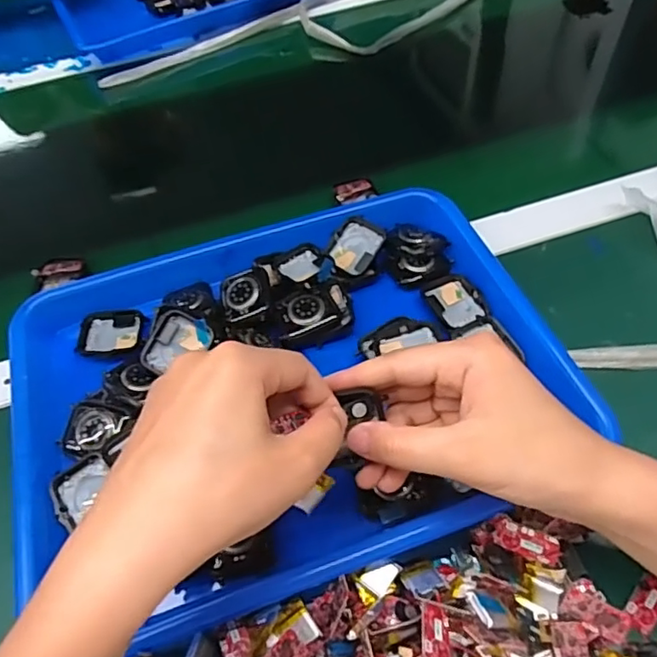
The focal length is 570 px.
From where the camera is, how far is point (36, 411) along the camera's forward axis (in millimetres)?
347

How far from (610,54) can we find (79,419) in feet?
3.000

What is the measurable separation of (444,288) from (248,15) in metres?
0.480

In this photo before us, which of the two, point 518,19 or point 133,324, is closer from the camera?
point 133,324

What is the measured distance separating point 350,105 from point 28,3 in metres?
1.424

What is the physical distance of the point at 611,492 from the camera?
0.238 metres

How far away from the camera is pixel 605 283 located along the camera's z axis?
434mm

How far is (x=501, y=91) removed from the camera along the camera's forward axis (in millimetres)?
1719

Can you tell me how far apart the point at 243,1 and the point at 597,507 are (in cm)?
66.4

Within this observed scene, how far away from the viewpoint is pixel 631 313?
0.420 m

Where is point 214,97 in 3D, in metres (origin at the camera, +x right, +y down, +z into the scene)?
(-0.350, -0.712, 1.746)

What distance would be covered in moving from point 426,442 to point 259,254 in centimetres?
21.8

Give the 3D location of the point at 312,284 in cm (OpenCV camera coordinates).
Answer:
(-1.1, -3.0, 39.1)

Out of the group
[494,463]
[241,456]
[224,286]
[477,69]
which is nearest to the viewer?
[241,456]

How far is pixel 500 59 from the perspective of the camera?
5.364 feet

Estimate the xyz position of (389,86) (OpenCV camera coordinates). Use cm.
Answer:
(21.8, -87.0, 205.1)

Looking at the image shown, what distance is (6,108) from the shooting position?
2.830 ft

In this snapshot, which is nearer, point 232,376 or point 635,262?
point 232,376

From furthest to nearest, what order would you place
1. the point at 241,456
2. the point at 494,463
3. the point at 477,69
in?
the point at 477,69, the point at 494,463, the point at 241,456

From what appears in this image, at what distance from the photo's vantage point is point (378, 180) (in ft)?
7.273

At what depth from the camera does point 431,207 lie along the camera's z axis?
17.02 inches

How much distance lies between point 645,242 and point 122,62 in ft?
1.920

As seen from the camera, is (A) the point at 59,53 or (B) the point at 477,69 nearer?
(A) the point at 59,53
